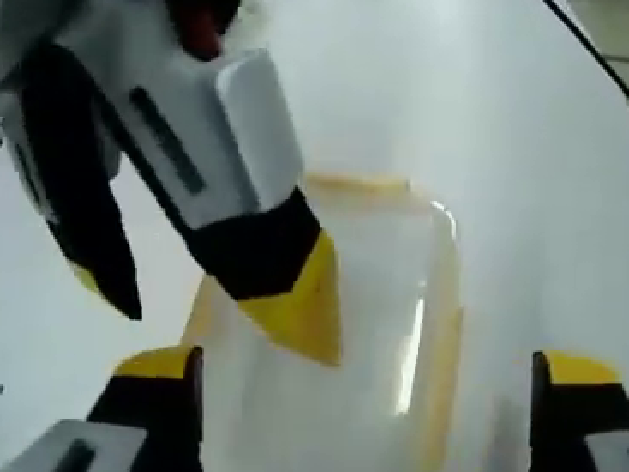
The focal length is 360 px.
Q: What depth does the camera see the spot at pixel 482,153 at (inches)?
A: 9.9 in from the camera.
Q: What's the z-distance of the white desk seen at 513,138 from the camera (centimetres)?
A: Depth: 24.9 cm.
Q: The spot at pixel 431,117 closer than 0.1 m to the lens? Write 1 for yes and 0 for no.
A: 0
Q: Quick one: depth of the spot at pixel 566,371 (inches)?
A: Depth: 3.3 in.
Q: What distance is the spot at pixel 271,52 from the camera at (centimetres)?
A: 41.4 cm.
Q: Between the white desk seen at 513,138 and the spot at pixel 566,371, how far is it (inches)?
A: About 8.7 in apart.
